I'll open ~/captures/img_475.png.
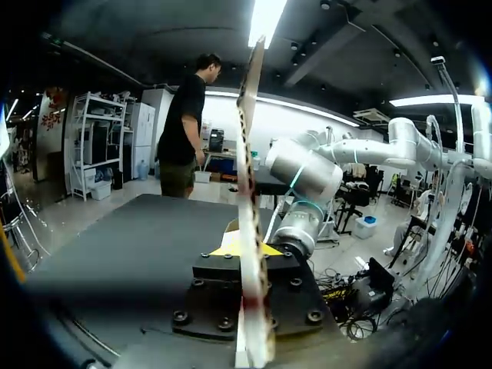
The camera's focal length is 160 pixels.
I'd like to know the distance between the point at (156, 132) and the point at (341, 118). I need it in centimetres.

614 cm.

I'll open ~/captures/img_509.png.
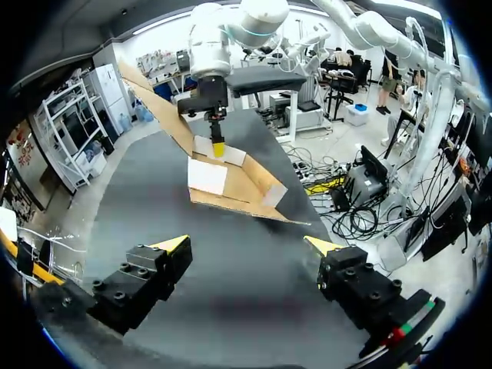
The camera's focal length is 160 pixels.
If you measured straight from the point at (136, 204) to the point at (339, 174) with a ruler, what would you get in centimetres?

151 cm.

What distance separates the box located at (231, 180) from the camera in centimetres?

31 cm.

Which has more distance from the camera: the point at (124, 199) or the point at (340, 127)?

The point at (340, 127).

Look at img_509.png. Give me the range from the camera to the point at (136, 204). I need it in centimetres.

40 cm.

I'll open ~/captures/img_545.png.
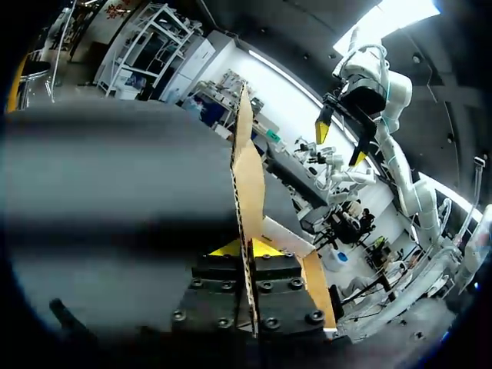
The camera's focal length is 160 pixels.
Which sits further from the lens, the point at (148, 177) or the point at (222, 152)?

The point at (222, 152).

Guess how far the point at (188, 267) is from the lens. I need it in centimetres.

15 cm.

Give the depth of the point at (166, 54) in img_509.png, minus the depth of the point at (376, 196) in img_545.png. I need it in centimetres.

-184 cm.

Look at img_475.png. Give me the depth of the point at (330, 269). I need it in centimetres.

132 cm.

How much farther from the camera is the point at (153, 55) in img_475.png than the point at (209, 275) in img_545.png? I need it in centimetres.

262 cm.

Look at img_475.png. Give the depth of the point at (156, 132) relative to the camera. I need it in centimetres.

407 cm.

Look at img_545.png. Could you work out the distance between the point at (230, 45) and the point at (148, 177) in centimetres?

535 cm.

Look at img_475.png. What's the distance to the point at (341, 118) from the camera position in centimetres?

486 cm.

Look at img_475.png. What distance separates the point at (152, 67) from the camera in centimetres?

314 cm.

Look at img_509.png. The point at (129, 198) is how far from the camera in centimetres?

41 cm.

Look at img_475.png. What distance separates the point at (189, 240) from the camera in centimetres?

42 cm.

